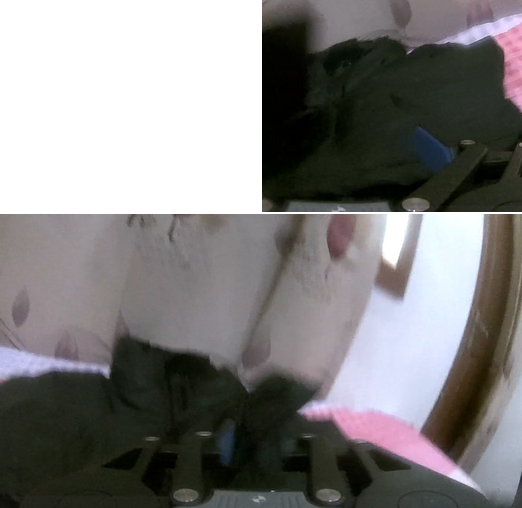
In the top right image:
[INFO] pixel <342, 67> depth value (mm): 450
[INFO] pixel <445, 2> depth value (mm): 430
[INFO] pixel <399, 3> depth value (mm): 433
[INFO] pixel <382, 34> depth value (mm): 468
